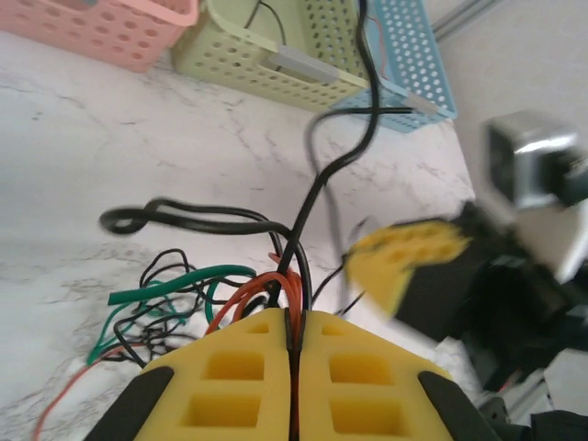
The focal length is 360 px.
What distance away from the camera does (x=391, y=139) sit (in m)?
0.560

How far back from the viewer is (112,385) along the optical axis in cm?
23.1

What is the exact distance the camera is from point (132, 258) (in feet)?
0.859

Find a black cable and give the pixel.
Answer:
[323,175]

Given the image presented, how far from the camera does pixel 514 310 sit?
17.9 cm

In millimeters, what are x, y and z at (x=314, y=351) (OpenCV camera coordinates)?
(4, 26, 70)

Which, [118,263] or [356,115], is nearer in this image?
[118,263]

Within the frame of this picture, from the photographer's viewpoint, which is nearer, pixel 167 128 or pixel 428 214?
pixel 167 128

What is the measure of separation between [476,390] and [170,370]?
0.579 metres

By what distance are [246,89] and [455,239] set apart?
0.879ft

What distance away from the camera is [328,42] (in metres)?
0.446

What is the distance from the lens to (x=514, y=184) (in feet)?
0.558

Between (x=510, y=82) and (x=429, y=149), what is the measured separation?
27.6 centimetres

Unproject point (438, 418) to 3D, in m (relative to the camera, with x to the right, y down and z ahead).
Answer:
(0.022, 0.029, 0.052)

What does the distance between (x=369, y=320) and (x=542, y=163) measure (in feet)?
0.939

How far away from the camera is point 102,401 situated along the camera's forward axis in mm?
225

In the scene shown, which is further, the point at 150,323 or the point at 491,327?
the point at 150,323

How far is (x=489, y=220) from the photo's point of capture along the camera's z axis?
21.5cm
